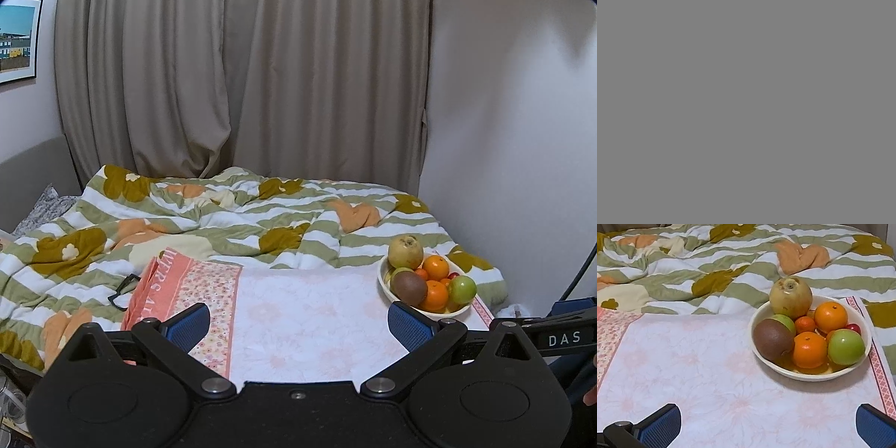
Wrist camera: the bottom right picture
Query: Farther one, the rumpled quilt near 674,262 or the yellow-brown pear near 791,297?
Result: the rumpled quilt
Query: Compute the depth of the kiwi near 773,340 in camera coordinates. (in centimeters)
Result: about 38.5 centimeters
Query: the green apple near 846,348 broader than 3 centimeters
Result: yes
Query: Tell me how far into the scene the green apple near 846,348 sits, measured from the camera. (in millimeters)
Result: about 367 millimeters
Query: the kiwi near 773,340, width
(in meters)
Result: about 0.051 meters
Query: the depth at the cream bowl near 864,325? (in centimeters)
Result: about 44.3 centimeters
